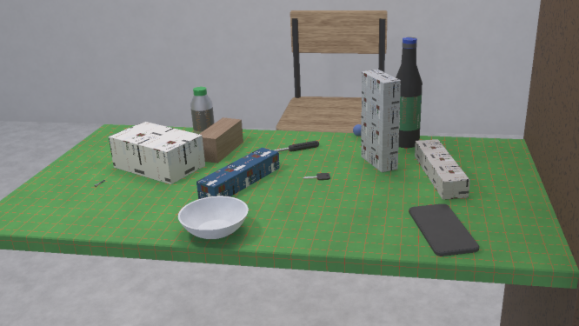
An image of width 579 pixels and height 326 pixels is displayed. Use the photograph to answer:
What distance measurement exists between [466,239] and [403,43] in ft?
1.527

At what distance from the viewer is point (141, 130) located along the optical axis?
4.071 feet

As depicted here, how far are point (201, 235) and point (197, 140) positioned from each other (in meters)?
0.304

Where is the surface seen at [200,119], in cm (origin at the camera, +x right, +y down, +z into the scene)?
(-20.1, -9.8, 136.2)

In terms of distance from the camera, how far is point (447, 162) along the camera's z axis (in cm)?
111.3

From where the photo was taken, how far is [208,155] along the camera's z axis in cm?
124.6

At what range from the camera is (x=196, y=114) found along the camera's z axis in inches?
53.48

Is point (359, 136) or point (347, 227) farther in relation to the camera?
point (359, 136)

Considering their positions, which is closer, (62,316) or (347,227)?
(347,227)

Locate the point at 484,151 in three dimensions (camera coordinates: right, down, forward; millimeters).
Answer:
(413, -24, 1239)

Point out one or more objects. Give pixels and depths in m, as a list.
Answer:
- box (442, 169): 1.083 m
- block (222, 139): 1.249 m
- screwdriver (300, 146): 1.280 m

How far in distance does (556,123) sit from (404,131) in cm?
33.5

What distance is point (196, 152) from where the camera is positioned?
1.202m

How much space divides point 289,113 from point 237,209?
155.4 centimetres

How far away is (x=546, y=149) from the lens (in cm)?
107.5

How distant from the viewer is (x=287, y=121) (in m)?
2.451

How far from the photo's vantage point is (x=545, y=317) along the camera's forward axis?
102.9 cm
